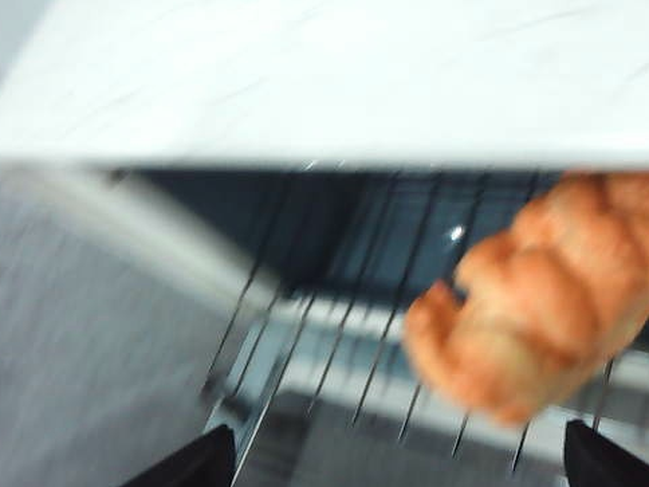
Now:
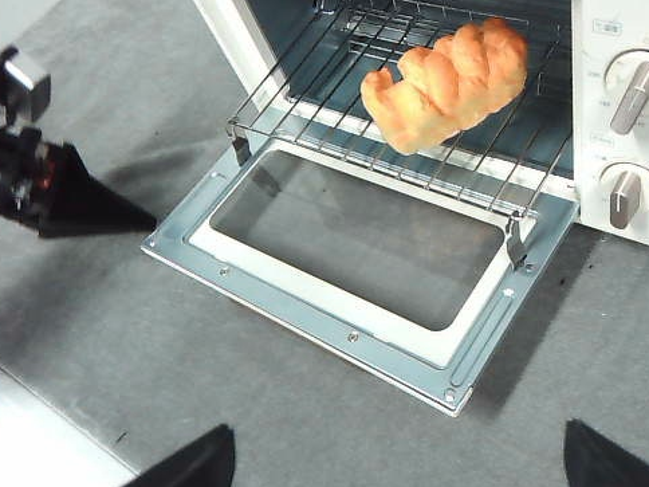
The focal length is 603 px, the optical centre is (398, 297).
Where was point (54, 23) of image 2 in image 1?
out of view
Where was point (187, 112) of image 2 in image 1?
[159, 322]
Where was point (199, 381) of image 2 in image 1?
out of view
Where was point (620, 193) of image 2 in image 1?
out of view
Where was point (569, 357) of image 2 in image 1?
out of view
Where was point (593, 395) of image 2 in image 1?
out of view
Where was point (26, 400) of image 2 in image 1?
out of view
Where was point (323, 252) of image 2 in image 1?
out of view
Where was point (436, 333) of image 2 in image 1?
out of view
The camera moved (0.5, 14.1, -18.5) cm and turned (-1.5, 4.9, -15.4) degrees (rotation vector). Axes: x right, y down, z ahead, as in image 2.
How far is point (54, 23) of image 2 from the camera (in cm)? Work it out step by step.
In image 1: out of view, so can't triangulate
Depth by eye ~ 77.0 cm
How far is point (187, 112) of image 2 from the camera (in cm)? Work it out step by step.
In image 1: (159, 322)
Lens distortion: small
Corrected for the turn = (159, 322) rotated by (1.5, -4.9, 15.4) degrees = (102, 233)
Disparity in y = 233 - 112 = 121 px
Pixels from centre = 233 - 297 = -64 px
Depth = (focal length * move down - pixels from centre * move ahead) / disparity = (603 * 14.1 - (-64) * (-18.5)) / 121 = (8502.3 - 1184) / 121 = 7318.3 / 121 = 60.5 cm
